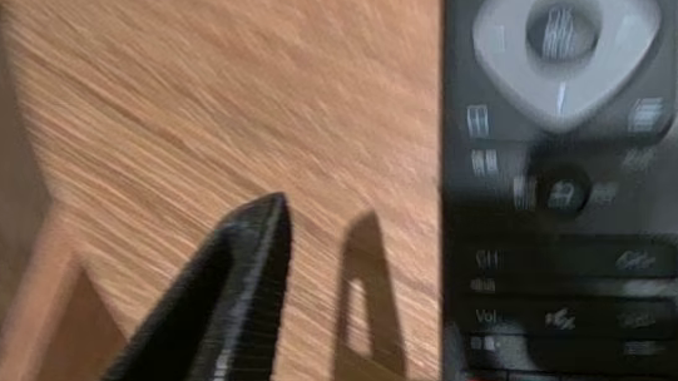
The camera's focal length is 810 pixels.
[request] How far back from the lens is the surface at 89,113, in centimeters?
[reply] Its depth is about 19.4 centimeters.
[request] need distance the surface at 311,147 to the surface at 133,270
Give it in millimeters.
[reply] roughly 51 millimeters
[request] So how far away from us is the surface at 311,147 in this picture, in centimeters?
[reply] Approximately 16.9 centimeters.
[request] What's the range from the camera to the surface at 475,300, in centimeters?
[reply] That's 13.5 centimeters.
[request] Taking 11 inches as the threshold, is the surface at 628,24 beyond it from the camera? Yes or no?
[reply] No.
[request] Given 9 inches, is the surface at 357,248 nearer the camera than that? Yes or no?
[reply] Yes.
